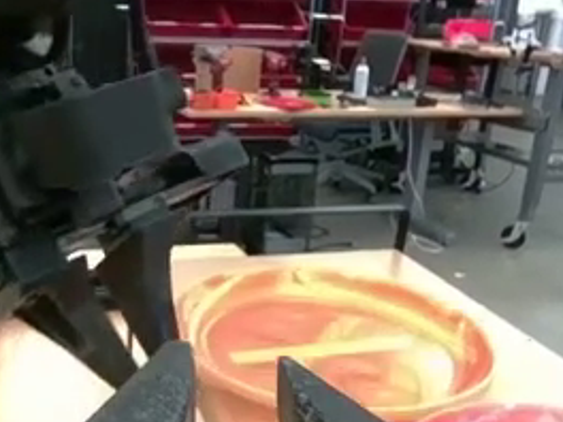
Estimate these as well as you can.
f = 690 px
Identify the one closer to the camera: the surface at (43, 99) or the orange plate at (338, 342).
surface at (43, 99)
